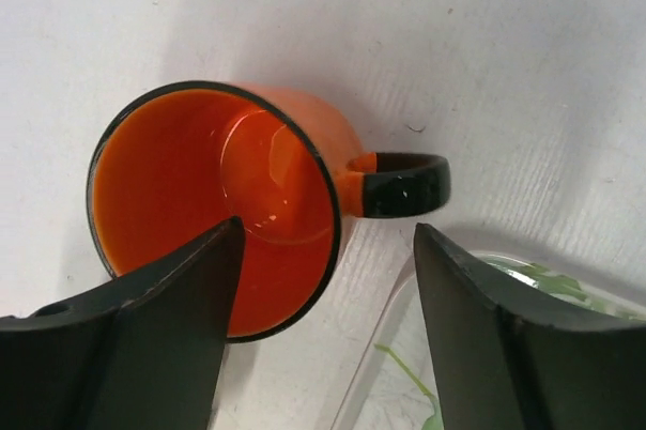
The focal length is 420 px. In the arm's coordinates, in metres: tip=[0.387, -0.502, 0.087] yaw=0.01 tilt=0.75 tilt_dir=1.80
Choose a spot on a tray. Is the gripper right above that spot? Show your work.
Tray: pixel (397, 374)
Going straight down, the gripper lands at: (357, 196)
Offset right in the picture ≈ 0.022 m
Offset up in the picture ≈ -0.096 m
Picture right, in the arm's axes = (cos(yaw), sin(yaw)) = (cos(0.01), sin(0.01)) = (1.000, 0.010)
Picture up, in the arm's axes = (-sin(yaw), cos(yaw)) = (-0.010, 1.000)
Move = offset right × picture right + offset up × picture up = 0.022 × (1.000, 0.010) + (-0.096) × (-0.010, 1.000) = (0.023, -0.096) m
Goal = tip + move = (0.387, -0.502) + (0.023, -0.096) = (0.410, -0.598) m
Length of the move = √(0.023² + (-0.096)²) = 0.099 m
Lined up (within 0.02 m)? 0.099 ≥ 0.02, so no
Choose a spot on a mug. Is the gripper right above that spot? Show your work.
Mug: pixel (182, 188)
Going straight down, the gripper lands at: (357, 196)
Offset right in the picture ≈ -0.067 m
Offset up in the picture ≈ 0.009 m
Picture right, in the arm's axes = (cos(yaw), sin(yaw)) = (cos(0.01), sin(0.01)) = (1.000, 0.010)
Picture up, in the arm's axes = (-sin(yaw), cos(yaw)) = (-0.010, 1.000)
Move = offset right × picture right + offset up × picture up = -0.067 × (1.000, 0.010) + 0.009 × (-0.010, 1.000) = (-0.067, 0.008) m
Goal = tip + move = (0.387, -0.502) + (-0.067, 0.008) = (0.320, -0.494) m
Length of the move = √((-0.067)² + 0.008²) = 0.067 m
Lined up (within 0.02 m)? 0.067 ≥ 0.02, so no
